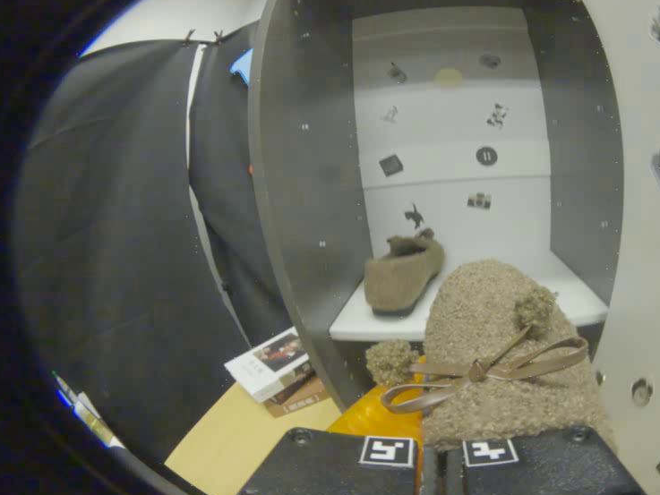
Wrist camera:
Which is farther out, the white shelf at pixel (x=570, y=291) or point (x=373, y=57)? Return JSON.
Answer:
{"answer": "point (x=373, y=57)"}
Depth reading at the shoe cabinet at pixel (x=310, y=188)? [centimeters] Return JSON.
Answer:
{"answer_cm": 35.4}
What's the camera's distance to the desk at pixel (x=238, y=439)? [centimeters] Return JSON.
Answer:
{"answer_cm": 51.7}
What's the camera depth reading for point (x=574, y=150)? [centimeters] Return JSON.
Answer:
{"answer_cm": 27.9}
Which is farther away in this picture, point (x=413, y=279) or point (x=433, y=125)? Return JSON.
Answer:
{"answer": "point (x=433, y=125)"}
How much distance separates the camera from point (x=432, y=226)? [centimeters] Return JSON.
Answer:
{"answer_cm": 50.4}
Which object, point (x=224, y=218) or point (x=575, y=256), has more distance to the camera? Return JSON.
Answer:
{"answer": "point (x=224, y=218)"}
